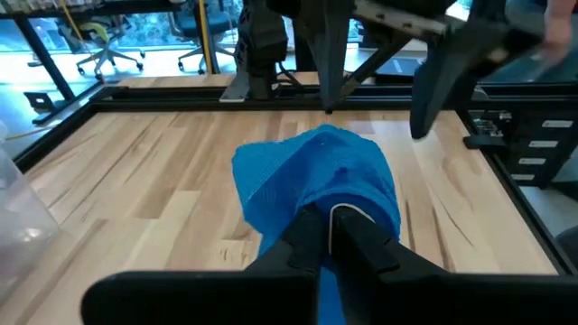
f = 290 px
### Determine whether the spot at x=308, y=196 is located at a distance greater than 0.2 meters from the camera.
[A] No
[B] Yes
A

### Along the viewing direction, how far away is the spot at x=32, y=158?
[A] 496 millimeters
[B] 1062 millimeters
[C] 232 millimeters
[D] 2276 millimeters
A

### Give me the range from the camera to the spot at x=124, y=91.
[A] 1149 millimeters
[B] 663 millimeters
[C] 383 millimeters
B

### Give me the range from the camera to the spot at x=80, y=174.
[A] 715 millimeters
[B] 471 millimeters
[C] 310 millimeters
B

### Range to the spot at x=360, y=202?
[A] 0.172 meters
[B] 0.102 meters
B

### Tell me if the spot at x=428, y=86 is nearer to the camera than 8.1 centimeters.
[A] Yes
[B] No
B

